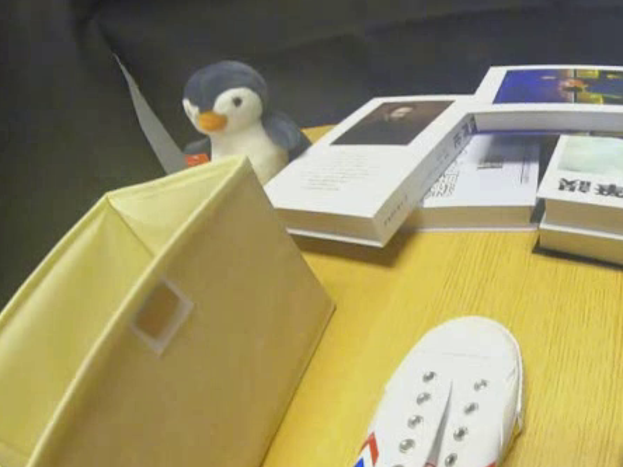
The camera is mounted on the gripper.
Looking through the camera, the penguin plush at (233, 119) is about 509 millimetres away.
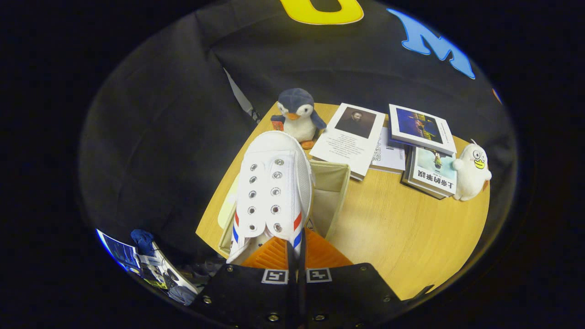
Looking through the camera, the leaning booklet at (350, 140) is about 404 millimetres away.
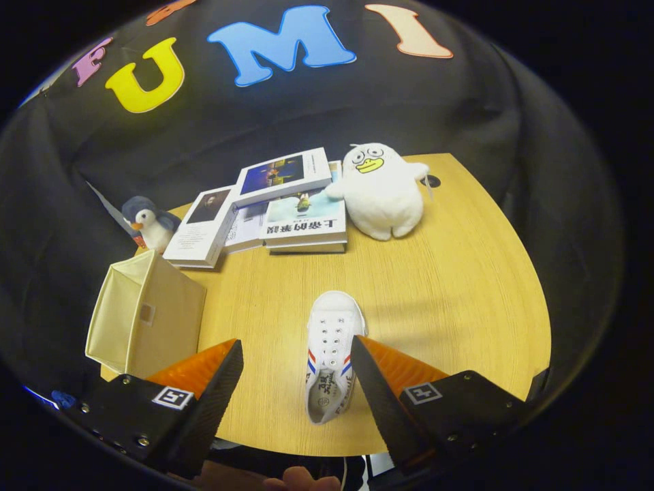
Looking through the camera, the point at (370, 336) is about 327 millimetres away.
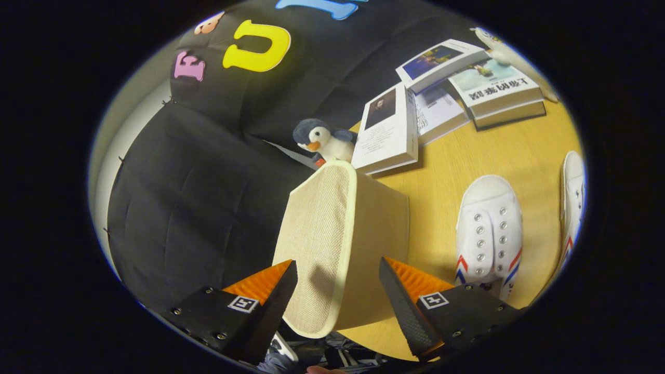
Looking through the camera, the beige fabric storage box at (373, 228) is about 199 millimetres away.
